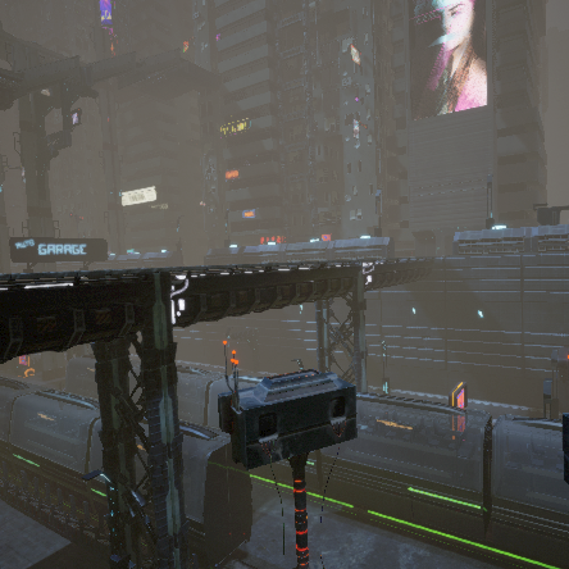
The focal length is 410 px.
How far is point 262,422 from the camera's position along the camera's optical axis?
328 inches

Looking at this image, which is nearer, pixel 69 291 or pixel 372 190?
pixel 69 291

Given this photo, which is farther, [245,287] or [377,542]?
[377,542]

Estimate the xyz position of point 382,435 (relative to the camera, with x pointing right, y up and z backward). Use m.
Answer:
(5.06, -7.67, -20.32)

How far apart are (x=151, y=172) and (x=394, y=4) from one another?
47.7 metres

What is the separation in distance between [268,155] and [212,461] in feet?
153

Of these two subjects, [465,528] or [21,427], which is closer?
[465,528]

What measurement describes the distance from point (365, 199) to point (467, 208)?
42.8 ft

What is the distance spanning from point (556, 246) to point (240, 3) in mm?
52639

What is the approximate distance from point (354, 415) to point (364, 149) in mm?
46576

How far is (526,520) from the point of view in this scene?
15.1 meters

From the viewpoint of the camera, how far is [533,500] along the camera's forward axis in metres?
16.4

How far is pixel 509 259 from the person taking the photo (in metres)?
30.0

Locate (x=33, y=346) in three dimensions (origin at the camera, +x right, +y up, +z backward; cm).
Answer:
(-580, -147, -1047)

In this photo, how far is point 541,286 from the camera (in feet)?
94.5

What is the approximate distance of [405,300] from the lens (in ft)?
117

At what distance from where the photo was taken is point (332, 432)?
8.99m

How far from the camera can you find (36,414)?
26.3 m

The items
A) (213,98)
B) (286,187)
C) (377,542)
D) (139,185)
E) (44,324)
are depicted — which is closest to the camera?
(44,324)

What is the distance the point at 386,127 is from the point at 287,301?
4655cm

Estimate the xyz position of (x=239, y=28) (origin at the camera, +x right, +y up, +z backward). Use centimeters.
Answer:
(-587, 3508, -5786)

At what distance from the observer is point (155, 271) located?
37.5 feet

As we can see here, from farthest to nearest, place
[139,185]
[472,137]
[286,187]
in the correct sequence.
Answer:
[139,185], [286,187], [472,137]
